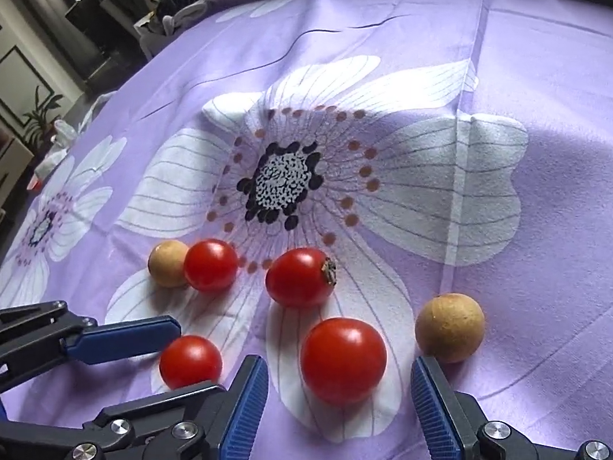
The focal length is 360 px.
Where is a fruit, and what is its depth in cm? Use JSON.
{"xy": [341, 358], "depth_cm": 11.6}
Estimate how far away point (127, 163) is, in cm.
27.4
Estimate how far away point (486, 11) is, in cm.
24.4
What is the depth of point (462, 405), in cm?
8.9
